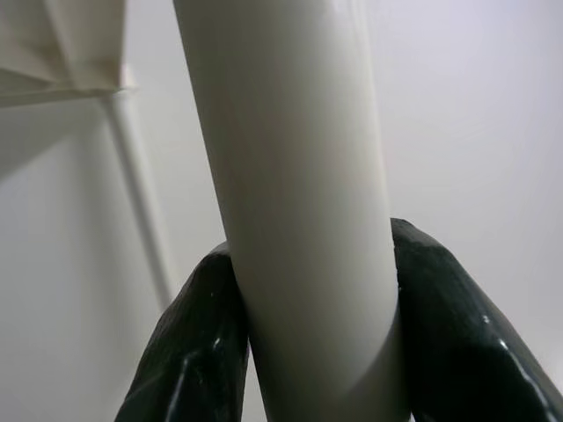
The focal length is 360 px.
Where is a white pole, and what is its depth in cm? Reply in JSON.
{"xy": [280, 70], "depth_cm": 5.6}
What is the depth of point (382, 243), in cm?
6.2
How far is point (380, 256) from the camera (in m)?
0.061
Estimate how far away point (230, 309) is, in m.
0.064
